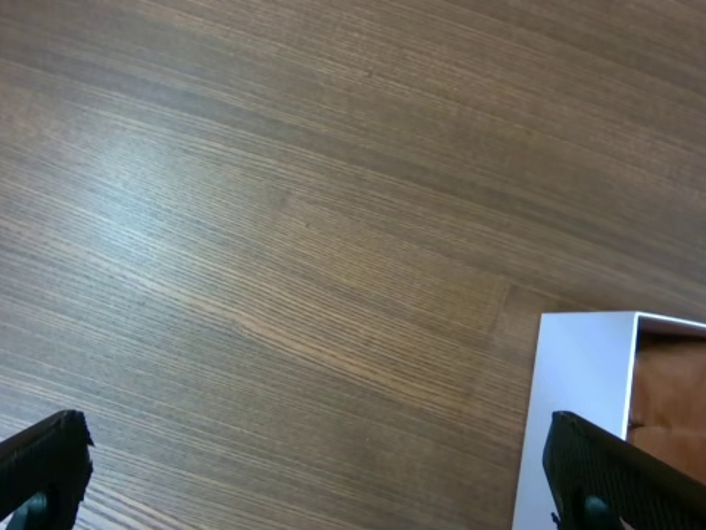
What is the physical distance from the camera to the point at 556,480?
94 millimetres

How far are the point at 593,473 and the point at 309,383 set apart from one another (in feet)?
0.80

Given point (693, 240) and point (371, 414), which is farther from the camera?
point (693, 240)

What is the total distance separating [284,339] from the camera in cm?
31.3

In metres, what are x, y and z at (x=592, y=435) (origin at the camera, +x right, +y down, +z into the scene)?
(0.040, 0.029, 0.083)

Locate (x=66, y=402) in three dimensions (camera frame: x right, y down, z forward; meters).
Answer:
(-0.183, 0.088, 0.291)

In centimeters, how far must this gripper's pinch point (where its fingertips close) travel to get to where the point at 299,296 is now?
22.5

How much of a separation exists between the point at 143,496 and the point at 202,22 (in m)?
0.32

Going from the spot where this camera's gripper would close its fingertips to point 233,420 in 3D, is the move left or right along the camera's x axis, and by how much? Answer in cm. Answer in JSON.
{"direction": "left", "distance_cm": 7.0}

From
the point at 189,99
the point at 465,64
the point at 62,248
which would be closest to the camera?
the point at 62,248

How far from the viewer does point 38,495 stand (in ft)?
0.25

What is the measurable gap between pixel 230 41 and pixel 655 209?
32.7 centimetres

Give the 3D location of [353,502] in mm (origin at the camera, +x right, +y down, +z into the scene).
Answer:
(0, 152, 305)

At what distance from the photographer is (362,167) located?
334mm

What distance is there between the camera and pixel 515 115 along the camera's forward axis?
0.35 meters

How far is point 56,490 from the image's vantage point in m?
0.08

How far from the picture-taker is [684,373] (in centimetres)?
26.5

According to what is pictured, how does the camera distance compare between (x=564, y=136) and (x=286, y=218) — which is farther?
(x=564, y=136)

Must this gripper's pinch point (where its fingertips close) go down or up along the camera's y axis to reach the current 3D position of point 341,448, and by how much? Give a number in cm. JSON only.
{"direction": "down", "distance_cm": 8.4}

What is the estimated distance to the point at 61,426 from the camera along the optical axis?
0.269ft

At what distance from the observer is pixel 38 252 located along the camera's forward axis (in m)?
0.30

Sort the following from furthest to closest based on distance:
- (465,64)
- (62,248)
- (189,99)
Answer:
(465,64) > (189,99) > (62,248)

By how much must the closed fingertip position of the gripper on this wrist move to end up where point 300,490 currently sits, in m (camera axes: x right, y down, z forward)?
(-0.026, 0.110, 0.207)

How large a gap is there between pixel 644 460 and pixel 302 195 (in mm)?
275

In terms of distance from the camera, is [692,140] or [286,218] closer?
[286,218]

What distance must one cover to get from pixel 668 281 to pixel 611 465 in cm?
32.8

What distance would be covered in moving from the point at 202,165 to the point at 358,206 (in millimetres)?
110
